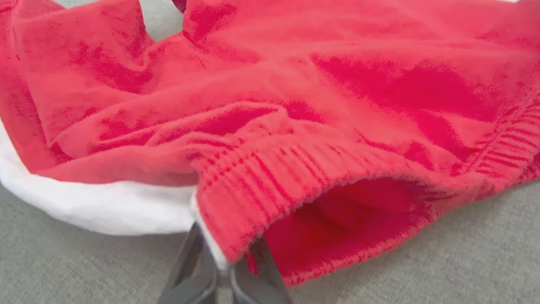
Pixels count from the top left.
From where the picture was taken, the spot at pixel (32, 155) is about 195 mm away.
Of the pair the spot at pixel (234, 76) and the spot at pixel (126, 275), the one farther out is the spot at pixel (234, 76).
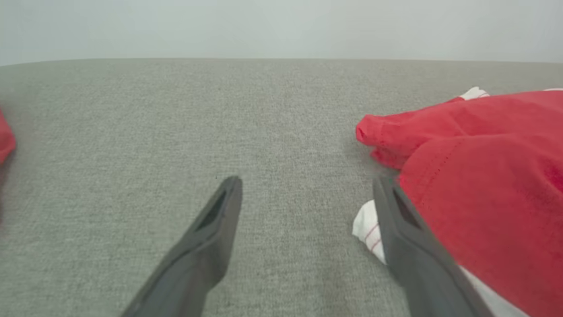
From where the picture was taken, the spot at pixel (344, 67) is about 342 mm away.
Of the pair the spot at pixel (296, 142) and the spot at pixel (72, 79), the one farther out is the spot at pixel (72, 79).
